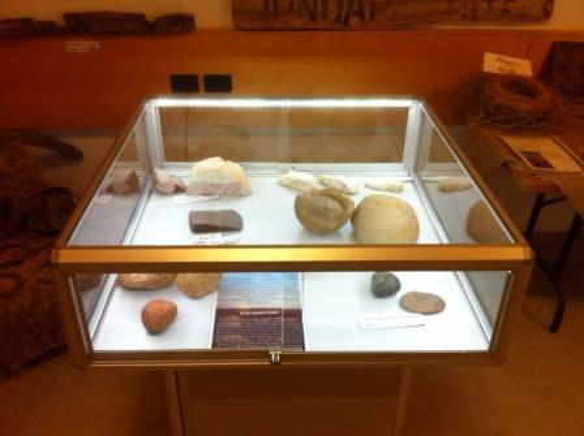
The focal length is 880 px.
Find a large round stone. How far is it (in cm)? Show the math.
Position in the image: (385, 220)
Edge pixels: (352, 218), (419, 225)
Apparent size = √((419 − 352)² + (225 − 218)²) = 67 px
Actual size ≈ 14.5 cm
Distance = focal length × actual size ÷ apparent size = 880 × 14.5 ÷ 67 = 190.4 cm
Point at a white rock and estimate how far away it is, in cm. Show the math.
Position in the image: (218, 178)
Edge pixels: (190, 177), (248, 181)
Apparent size = √((248 − 190)² + (181 − 177)²) = 58 px
Actual size ≈ 14.3 cm
Distance = focal length × actual size ÷ apparent size = 880 × 14.3 ÷ 58 = 217.0 cm
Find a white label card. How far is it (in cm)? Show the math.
Position in the image: (390, 320)
Edge pixels: (359, 322), (425, 320)
Apparent size = √((425 − 359)² + (322 − 320)²) = 66 px
Actual size ≈ 13.8 cm
Distance = focal length × actual size ÷ apparent size = 880 × 13.8 ÷ 66 = 184.0 cm
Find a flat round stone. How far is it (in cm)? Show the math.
Position in the image: (423, 302)
Edge pixels: (399, 301), (445, 306)
Apparent size = √((445 − 399)² + (306 − 301)²) = 46 px
Actual size ≈ 9.7 cm
Distance = focal length × actual size ÷ apparent size = 880 × 9.7 ÷ 46 = 185.6 cm
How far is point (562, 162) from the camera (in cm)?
247.7
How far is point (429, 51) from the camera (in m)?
2.745
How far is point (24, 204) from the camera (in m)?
2.705
